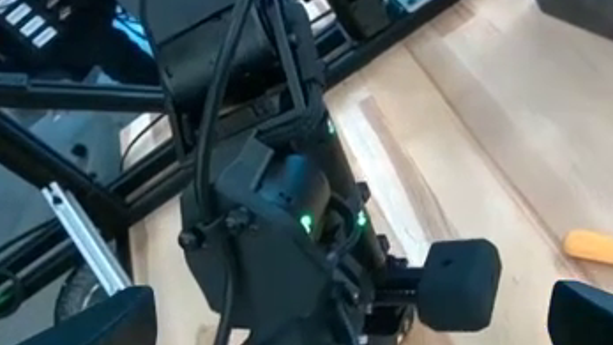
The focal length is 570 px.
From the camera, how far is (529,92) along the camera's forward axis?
492 mm

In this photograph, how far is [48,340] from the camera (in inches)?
3.15

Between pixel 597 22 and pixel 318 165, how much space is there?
320 mm

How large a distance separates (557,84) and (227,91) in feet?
1.037

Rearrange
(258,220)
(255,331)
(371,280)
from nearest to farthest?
(258,220) < (255,331) < (371,280)

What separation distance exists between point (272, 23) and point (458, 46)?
33.6cm

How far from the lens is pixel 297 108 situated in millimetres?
273

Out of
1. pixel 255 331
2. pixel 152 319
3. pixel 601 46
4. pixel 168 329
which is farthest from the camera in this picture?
pixel 168 329

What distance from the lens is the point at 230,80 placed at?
283mm

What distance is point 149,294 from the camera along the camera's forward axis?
104 mm

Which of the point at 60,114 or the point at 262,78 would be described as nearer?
the point at 262,78

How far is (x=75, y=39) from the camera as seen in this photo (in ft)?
5.583

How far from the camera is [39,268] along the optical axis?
2.325 ft

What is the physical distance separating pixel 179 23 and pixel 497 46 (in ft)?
1.144

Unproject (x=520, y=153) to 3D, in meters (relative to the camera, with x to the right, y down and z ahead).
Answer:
(0.171, -0.015, 0.463)

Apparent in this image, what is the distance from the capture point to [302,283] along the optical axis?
0.811 ft

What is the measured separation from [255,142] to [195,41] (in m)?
0.062

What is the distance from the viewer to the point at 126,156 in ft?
2.471

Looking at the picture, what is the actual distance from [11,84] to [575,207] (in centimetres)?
49.0

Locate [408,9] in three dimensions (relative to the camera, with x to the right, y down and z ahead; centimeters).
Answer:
(10.4, -16.4, 60.0)

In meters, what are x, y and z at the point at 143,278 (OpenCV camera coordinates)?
(-0.174, 0.114, 0.615)

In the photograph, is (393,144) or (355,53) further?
(355,53)
